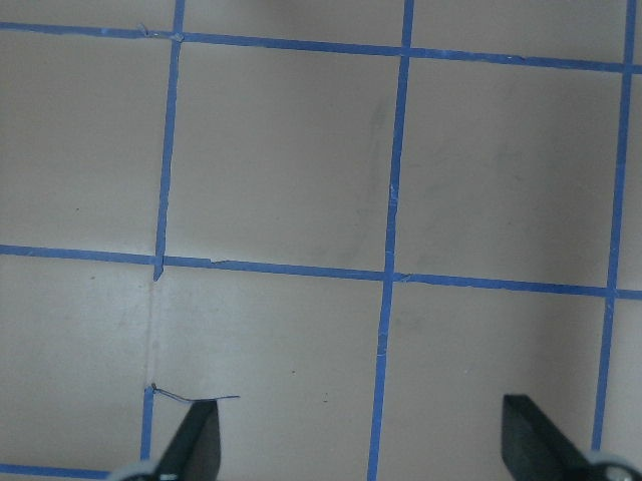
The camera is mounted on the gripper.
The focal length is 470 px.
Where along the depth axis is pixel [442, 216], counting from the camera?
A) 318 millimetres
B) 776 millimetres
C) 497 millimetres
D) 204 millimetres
C
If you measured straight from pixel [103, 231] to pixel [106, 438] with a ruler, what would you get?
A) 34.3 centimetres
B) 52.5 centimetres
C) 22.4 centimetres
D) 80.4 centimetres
C
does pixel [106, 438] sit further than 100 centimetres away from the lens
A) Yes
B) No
B
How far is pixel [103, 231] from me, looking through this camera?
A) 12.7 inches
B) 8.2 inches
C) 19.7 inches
C
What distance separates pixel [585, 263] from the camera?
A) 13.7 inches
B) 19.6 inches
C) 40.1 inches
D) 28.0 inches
B
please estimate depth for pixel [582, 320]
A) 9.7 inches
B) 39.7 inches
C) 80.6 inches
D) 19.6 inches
D
